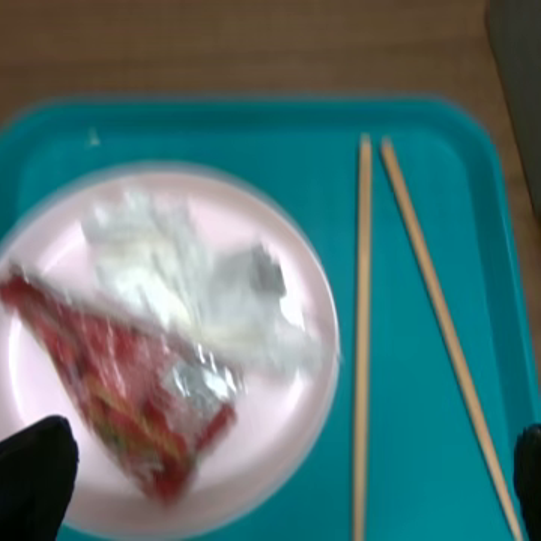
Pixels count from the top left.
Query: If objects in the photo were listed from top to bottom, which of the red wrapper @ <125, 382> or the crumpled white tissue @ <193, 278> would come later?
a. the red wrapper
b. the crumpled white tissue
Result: a.
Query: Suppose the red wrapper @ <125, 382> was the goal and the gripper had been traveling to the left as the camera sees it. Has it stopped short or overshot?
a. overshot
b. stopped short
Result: b.
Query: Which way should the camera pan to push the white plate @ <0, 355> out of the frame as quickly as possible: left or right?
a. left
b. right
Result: b.
